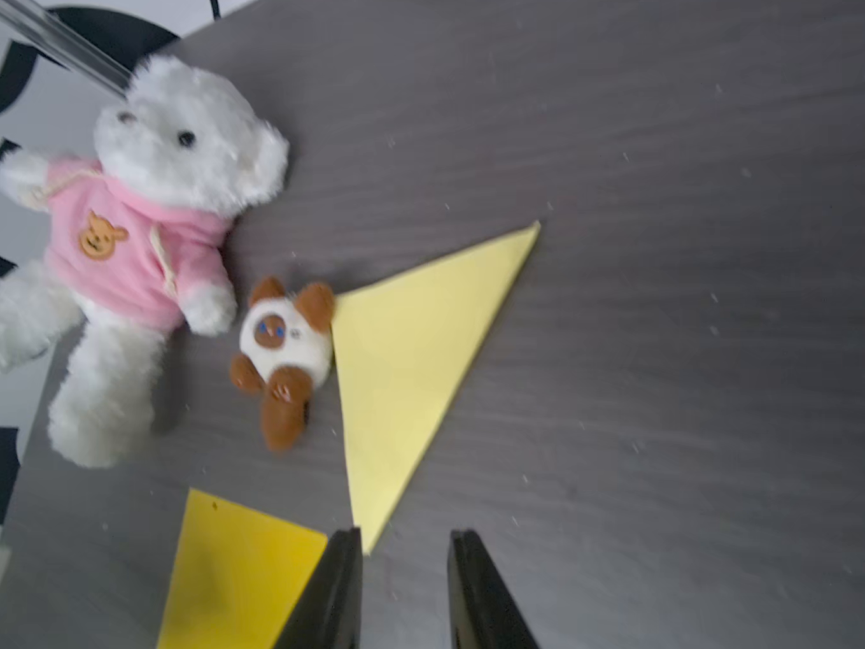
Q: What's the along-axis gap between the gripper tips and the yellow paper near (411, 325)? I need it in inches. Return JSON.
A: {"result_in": 6.5}
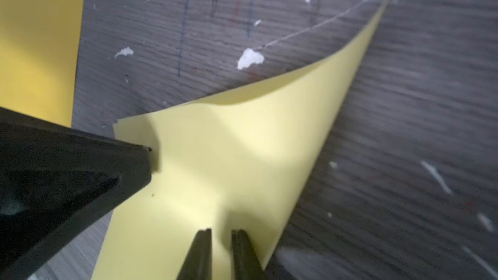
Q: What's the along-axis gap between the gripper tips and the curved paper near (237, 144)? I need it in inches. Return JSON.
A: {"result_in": 0.5}
